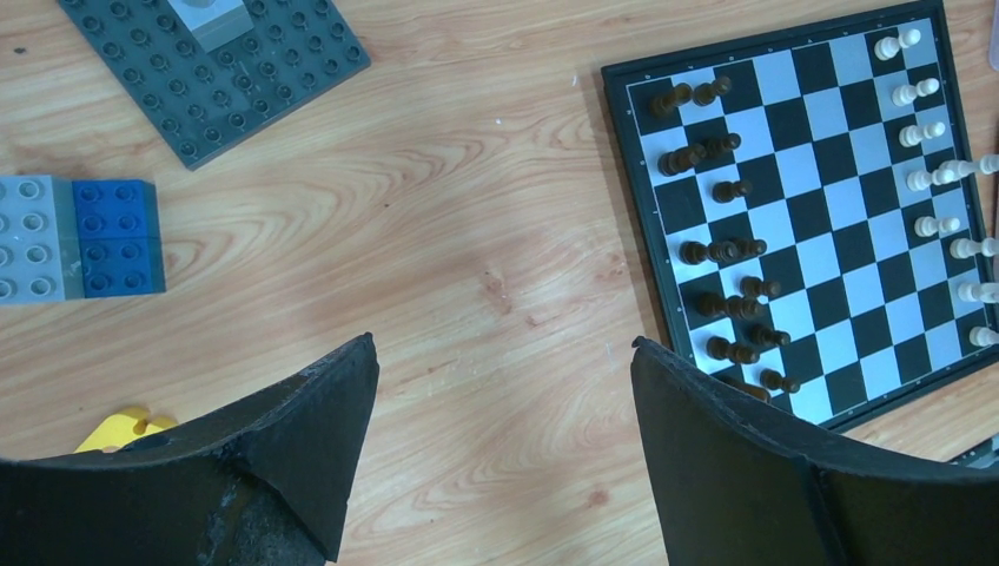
Range to the grey-blue block at (39, 244)? Answer in cm. Round it. Tell me briefly.

The grey-blue block at (39, 244) lies at roughly 25cm from the camera.

Range to the dark grey studded baseplate? Answer in cm. Round it. Tell me briefly.

The dark grey studded baseplate lies at roughly 29cm from the camera.

Range to the dark brown pawn at (726, 191)? Answer in cm. Round it. Tell me briefly.

The dark brown pawn at (726, 191) lies at roughly 36cm from the camera.

Range to the black-and-white checked board at (872, 313)? Answer in cm. Round it. Tell me briefly.

The black-and-white checked board at (872, 313) lies at roughly 41cm from the camera.

